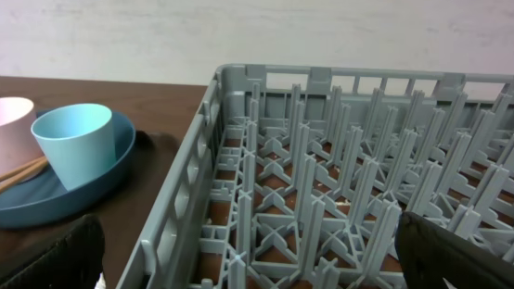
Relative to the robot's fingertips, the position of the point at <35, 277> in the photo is lower.
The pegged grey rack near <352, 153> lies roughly 26.5 cm from the fingertips.
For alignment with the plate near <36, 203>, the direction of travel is left.
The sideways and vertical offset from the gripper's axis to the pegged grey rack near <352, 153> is 11.8 cm to the right and 9.0 cm down.
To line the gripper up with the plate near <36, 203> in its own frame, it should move 18.7 cm to the left and 10.1 cm down.
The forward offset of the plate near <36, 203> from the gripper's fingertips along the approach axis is 14.4 cm.
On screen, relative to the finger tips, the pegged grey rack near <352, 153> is higher.
